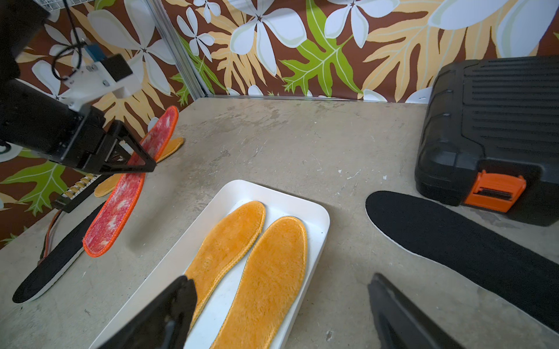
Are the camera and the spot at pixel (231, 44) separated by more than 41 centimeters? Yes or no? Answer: Yes.
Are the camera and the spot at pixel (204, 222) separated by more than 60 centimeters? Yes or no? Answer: No.
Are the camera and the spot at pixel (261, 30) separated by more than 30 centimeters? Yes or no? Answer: Yes.
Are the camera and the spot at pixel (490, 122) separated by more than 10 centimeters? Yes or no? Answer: Yes.
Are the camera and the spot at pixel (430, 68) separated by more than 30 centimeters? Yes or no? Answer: Yes.
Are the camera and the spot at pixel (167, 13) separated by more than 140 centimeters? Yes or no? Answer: No.
